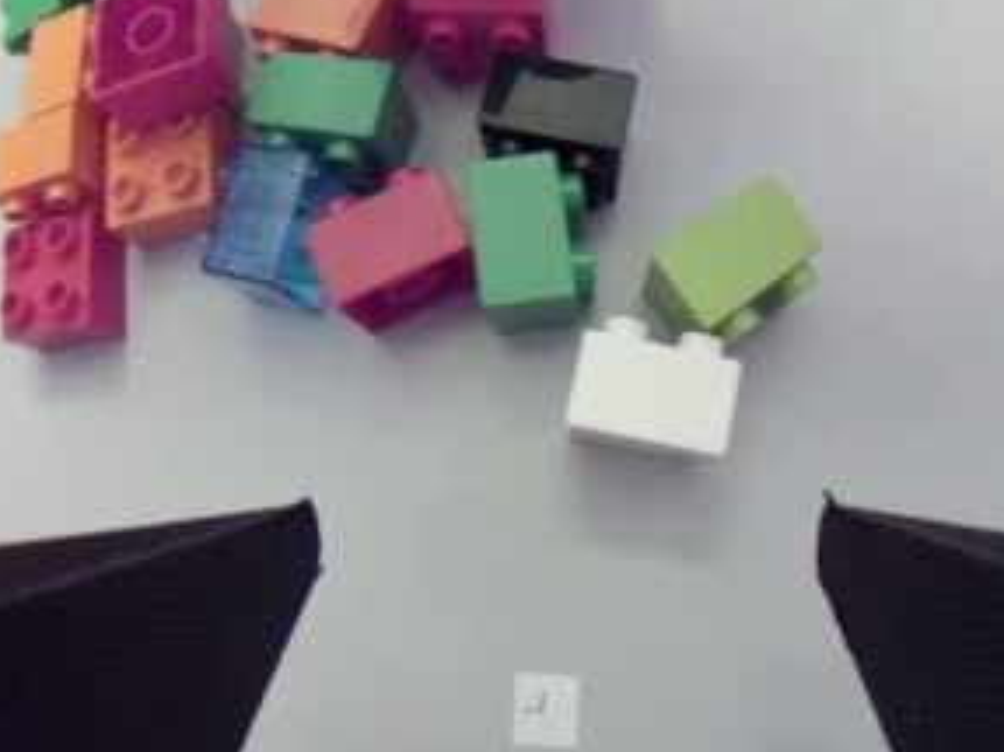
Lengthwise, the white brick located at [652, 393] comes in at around 3.2 cm.
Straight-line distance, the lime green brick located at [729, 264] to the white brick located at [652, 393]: 3.0 cm.
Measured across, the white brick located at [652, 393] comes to 2.0 cm.
